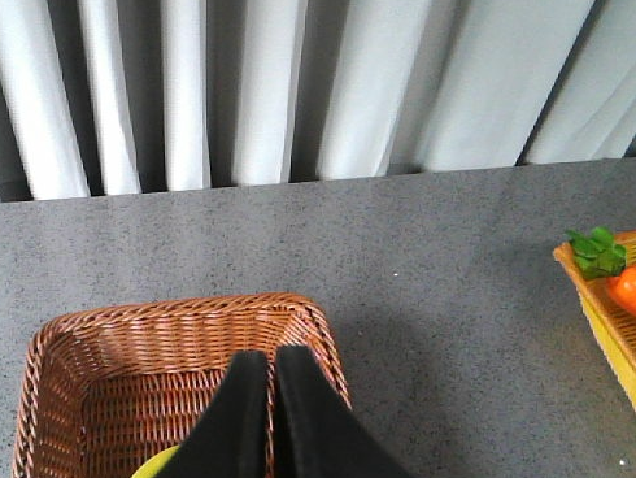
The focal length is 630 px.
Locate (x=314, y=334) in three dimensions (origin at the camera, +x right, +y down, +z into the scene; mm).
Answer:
(-3, 80, 535)

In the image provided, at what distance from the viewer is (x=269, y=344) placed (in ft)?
1.851

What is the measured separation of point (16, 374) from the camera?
543 millimetres

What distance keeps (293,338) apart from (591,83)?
0.450m

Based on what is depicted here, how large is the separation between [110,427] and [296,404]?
47.1 cm

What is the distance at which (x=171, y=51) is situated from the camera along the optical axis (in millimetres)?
591

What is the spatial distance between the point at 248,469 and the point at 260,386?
22 millimetres

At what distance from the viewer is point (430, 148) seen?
0.789 m

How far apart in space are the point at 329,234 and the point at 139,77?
260 millimetres

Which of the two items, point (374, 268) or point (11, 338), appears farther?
point (374, 268)

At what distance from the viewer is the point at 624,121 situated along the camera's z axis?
0.763m

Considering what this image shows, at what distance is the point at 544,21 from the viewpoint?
644mm

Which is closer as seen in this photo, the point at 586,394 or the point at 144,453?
the point at 144,453

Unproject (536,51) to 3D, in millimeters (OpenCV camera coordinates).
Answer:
(225, -193, 669)

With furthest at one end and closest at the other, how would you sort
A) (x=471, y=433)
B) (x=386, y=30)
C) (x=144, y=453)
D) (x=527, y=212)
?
(x=527, y=212) > (x=386, y=30) > (x=471, y=433) > (x=144, y=453)

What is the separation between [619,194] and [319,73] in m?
0.402

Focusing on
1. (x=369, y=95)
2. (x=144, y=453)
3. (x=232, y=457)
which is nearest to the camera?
(x=232, y=457)

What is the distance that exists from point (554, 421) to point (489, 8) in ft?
1.295

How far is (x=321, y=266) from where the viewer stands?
0.673 m

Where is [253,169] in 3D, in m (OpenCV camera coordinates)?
(-0.074, -0.080, 0.728)

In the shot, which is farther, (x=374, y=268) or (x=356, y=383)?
(x=374, y=268)

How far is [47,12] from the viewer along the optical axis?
0.550 meters

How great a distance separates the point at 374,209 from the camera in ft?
2.434
